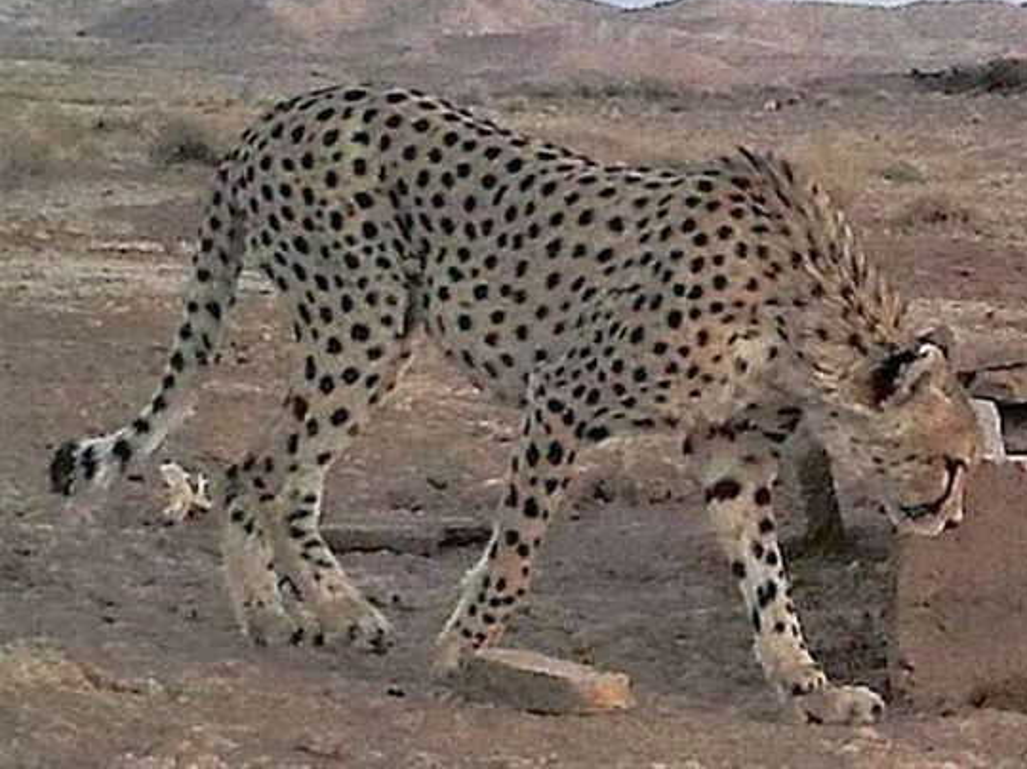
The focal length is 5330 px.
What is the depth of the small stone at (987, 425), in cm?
1409.0
